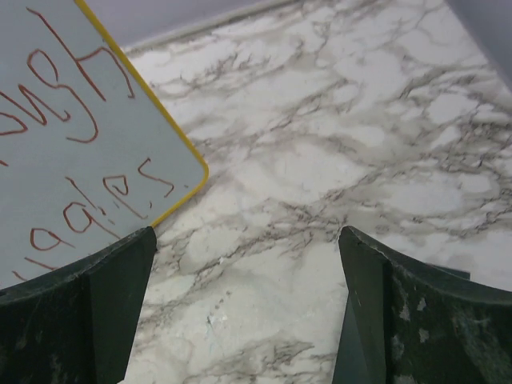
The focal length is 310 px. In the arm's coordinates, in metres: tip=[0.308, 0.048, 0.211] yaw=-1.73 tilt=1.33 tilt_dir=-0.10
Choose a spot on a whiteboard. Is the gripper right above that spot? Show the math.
Whiteboard: at (98, 163)
Spot straight below the gripper: (295, 295)
Error right in the picture ≈ -0.166 m
Error up in the picture ≈ 0.109 m
Picture right, in the arm's axes = (cos(yaw), sin(yaw)) = (cos(-1.73), sin(-1.73)) = (-0.159, -0.987)
Picture up, in the arm's axes = (-sin(yaw), cos(yaw)) = (0.987, -0.159)
Move = error right × picture right + error up × picture up = -0.166 × (-0.159, -0.987) + 0.109 × (0.987, -0.159) = (0.134, 0.147) m
New position = tip + move = (0.308, 0.048) + (0.134, 0.147) = (0.442, 0.195) m
Distance to move = √(0.134² + 0.147²) = 0.199 m
Lined up (within 0.02 m)? 0.199 ≥ 0.02, so no
